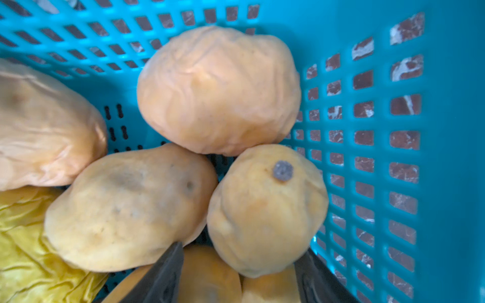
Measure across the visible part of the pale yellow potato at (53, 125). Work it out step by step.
Actual size ≈ 5.7 cm
Edge pixels: (53, 78), (53, 185)
Size in the image = 185 − 78 = 107 px
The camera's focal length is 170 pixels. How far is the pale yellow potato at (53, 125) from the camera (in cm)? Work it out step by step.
Depth = focal length × actual size ÷ size in the image = 170 × 5.7 ÷ 107 = 9.1 cm
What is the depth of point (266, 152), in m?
0.081
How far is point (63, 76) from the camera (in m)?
0.124
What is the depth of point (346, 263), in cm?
10.6
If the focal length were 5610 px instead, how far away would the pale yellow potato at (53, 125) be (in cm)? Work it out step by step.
Depth = focal length × actual size ÷ size in the image = 5610 × 5.7 ÷ 107 = 298.9 cm
